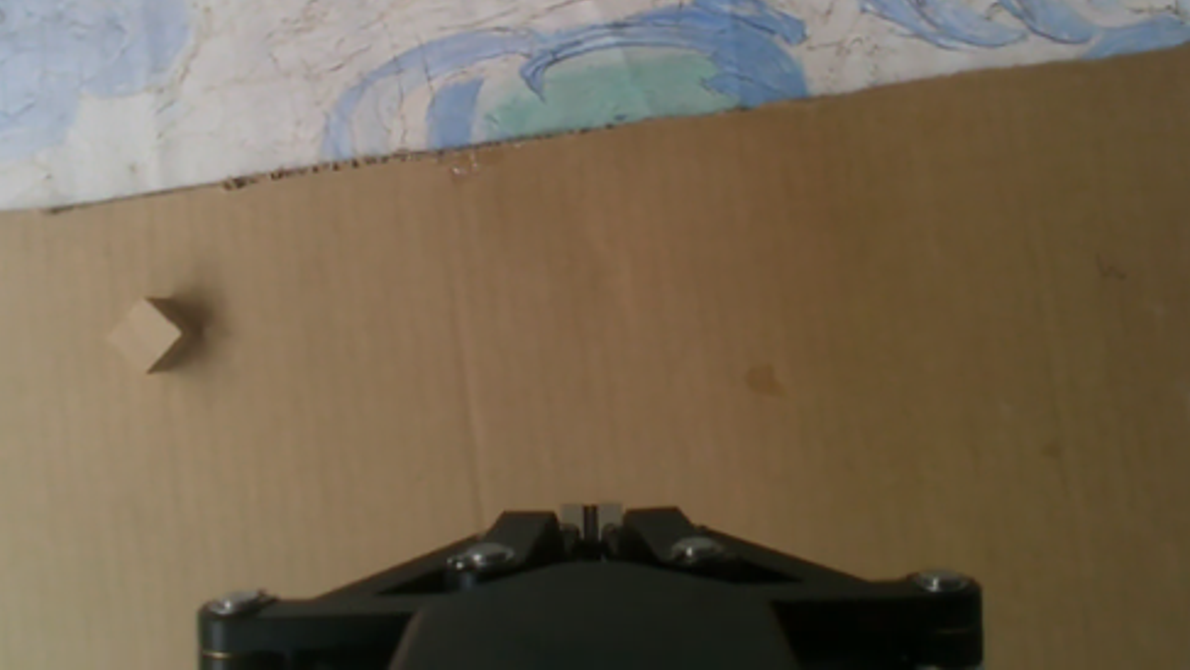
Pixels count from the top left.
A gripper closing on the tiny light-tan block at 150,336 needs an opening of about 2.3 cm.
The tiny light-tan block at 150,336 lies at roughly 39.9 cm from the camera.
